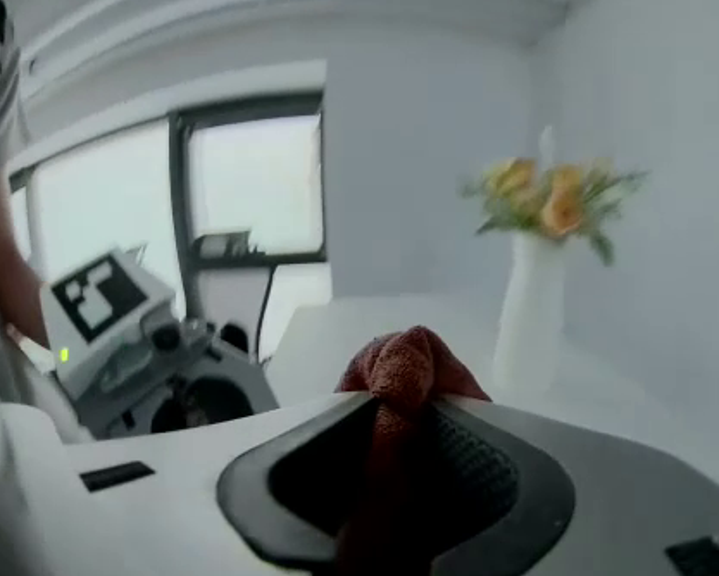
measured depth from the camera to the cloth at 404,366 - 0.104m
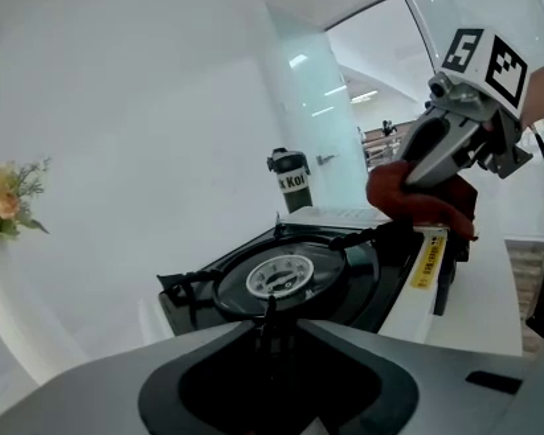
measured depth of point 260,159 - 1.178m
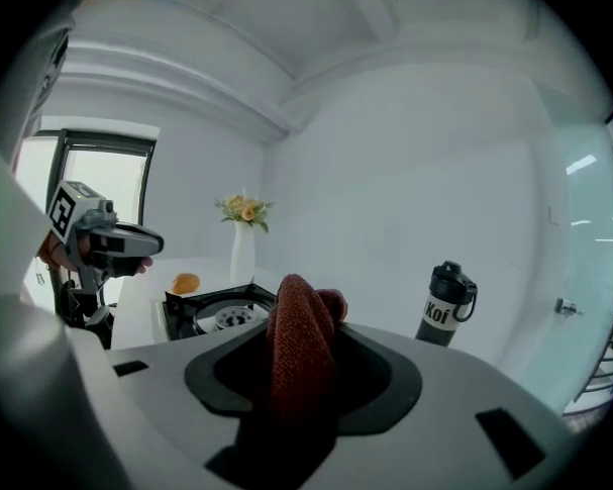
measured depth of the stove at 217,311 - 0.228m
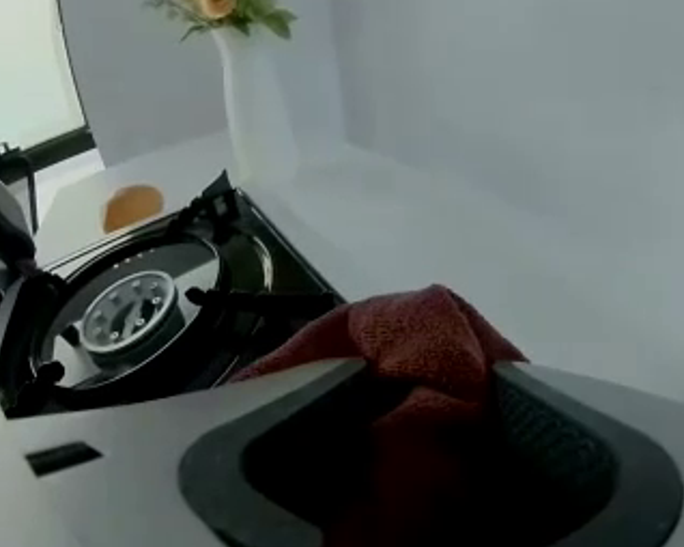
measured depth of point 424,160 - 1.083m
